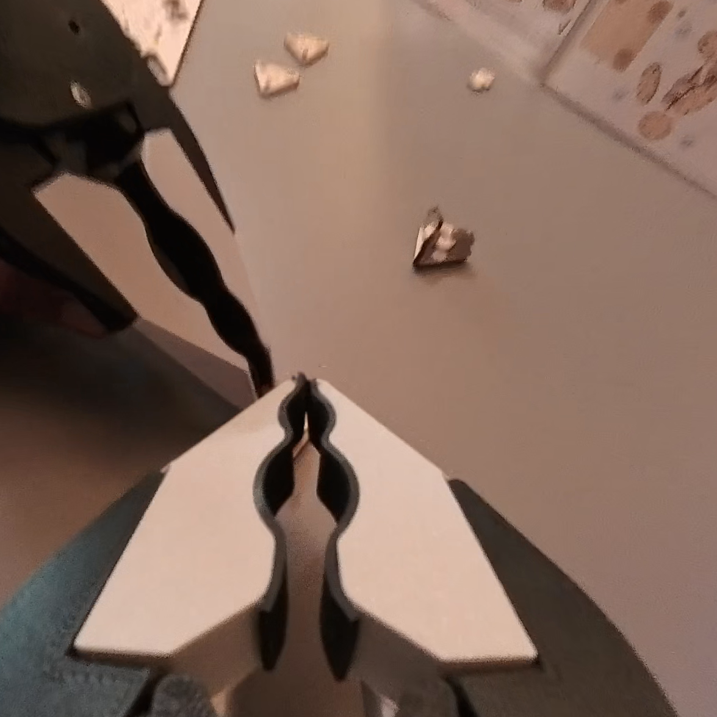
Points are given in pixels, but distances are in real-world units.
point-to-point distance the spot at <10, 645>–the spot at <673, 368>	28.6 centimetres.
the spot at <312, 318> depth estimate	23.2 centimetres.
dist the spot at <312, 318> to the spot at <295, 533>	10.2 centimetres.
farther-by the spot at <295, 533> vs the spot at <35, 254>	5.0 centimetres.
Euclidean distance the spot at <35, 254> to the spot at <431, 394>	15.7 centimetres.
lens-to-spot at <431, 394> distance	22.1 centimetres.
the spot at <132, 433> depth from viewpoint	18.0 centimetres.
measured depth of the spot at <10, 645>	5.5 centimetres.
